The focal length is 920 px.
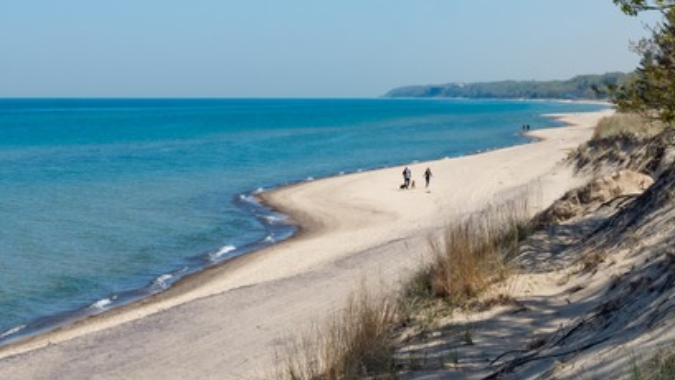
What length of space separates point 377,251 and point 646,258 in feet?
41.2

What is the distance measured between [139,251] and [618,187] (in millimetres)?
13962

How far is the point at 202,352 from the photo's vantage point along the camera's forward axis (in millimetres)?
13417

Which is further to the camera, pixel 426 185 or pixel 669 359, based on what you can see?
pixel 426 185

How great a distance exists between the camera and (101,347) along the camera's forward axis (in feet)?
47.3

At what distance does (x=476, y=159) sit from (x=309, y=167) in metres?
9.61

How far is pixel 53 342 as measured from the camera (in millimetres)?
15336

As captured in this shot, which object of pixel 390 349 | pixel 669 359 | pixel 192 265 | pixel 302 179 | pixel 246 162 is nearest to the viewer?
pixel 669 359

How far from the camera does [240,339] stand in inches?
551

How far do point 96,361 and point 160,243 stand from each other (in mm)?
13774

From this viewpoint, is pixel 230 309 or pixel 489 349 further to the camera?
pixel 230 309

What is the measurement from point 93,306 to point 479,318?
38.9 feet

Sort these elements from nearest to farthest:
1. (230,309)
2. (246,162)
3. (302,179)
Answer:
(230,309)
(302,179)
(246,162)

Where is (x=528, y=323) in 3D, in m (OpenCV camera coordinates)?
(1.82, 1.28, 9.15)

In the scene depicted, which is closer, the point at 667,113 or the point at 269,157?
the point at 667,113

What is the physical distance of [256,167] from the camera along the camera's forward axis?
5450cm

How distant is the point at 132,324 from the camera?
626 inches

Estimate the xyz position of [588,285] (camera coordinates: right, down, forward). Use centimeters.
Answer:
(265, 101, 1023)

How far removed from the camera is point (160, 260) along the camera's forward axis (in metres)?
24.8

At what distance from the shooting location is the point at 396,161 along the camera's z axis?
5820 centimetres

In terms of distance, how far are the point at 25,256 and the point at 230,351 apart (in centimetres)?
1331

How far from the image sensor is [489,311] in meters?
9.74

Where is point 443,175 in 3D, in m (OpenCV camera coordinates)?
(4.87, -0.66, 43.94)
